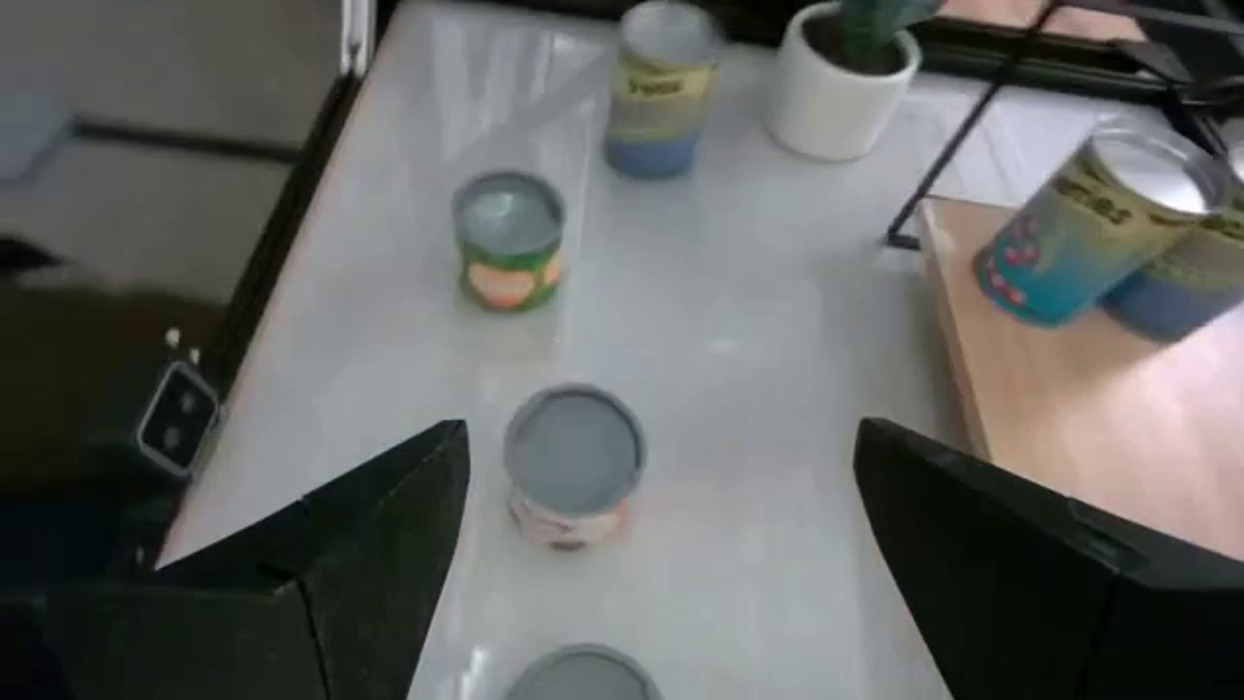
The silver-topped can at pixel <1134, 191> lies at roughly 296 millimeters from the camera.
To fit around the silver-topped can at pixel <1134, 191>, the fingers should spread 62 millimeters.
